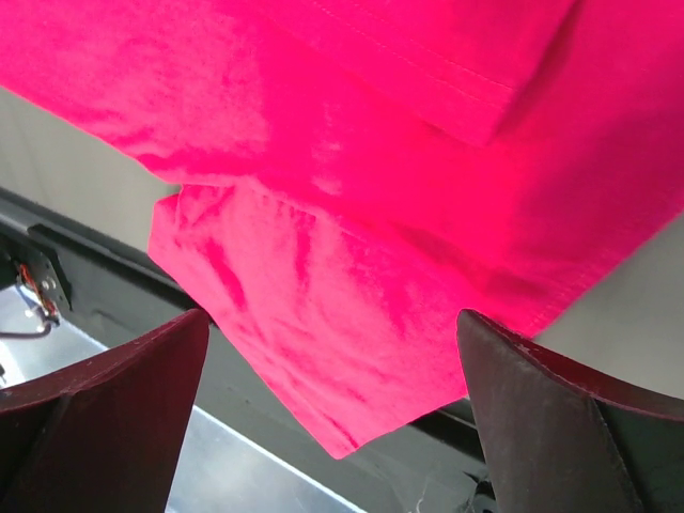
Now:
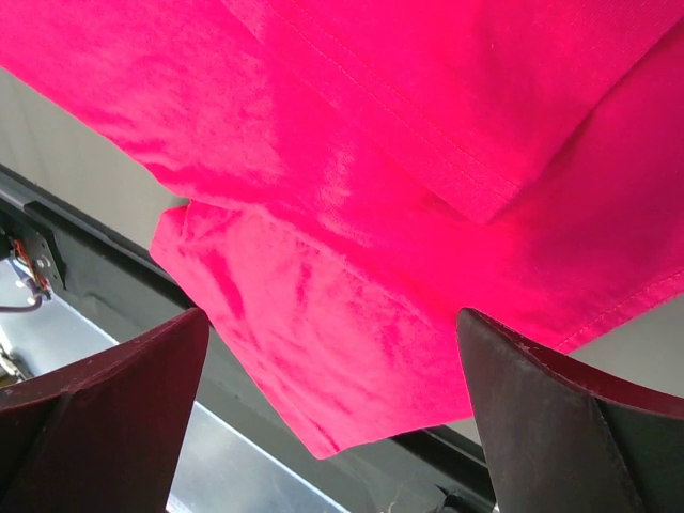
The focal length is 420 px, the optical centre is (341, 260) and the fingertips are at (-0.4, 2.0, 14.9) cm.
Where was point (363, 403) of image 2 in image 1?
[377, 387]
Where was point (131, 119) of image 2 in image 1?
[119, 111]
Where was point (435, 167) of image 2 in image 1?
[424, 89]
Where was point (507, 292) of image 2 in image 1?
[515, 226]
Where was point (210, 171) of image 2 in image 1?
[199, 151]
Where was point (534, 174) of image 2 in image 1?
[528, 71]
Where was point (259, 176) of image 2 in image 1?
[247, 147]
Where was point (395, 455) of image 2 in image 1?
[417, 443]
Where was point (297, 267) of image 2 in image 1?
[295, 240]
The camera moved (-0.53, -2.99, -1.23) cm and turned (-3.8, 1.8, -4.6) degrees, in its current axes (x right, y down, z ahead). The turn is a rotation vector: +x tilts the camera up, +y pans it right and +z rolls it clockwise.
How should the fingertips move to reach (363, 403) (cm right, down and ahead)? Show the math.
Match in image 1: (377, 387)
Lens distortion: small
Corrected for the turn = (377, 387) rotated by (3.8, -1.8, 4.6) degrees = (354, 359)
Disparity in y = 359 − 403 = -44 px
Pixels from centre = 359 − 260 = 99 px
Depth = (focal length × move down − pixels from centre × move ahead) ÷ disparity = (420 × (-2.99) − 99 × (-1.23)) ÷ (-44) = (-1255.8 − (-121.77)) ÷ (-44) = -1134.03 ÷ (-44) = 25.8 cm
Right of the camera = (x − centre x) × depth ÷ focal length = (363 − 341) × 25.8 ÷ 420 = 1.4 cm
Down from the camera = (y − centre y) × depth ÷ focal length = (403 − 260) × 25.8 ÷ 420 = 8.8 cm
Offset = (right, down, depth) − fingertips = (1.4, 8.8, 25.8) − (-0.4, 2.0, 14.9) = (1.8, 6.8, 10.9) cm
Between the fingers? no
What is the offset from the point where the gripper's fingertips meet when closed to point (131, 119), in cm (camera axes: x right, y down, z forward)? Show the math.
Match in image 1: (119, 111)
Lens distortion: small
Corrected for the turn = (119, 111) rotated by (3.8, -1.8, 4.6) degrees = (110, 57)
Disparity in y = 57 − 119 = -62 px
Pixels from centre = 57 − 260 = -203 px
Depth = (focal length × move down − pixels from centre × move ahead) ÷ disparity = (420 × (-2.99) − (-203) × (-1.23)) ÷ (-62) = (-1255.8 − 249.69) ÷ (-62) = -1505.49 ÷ (-62) = 24.3 cm
Right of the camera = (x − centre x) × depth ÷ focal length = (131 − 341) × 24.3 ÷ 420 = -12.2 cm
Down from the camera = (y − centre y) × depth ÷ focal length = (119 − 260) × 24.3 ÷ 420 = -8.2 cm
Offset = (right, down, depth) − fingertips = (-12.2, -8.2, 24.3) − (-0.4, 2.0, 14.9) = (-11.8, -10.2, 9.4) cm
Between the fingers? no
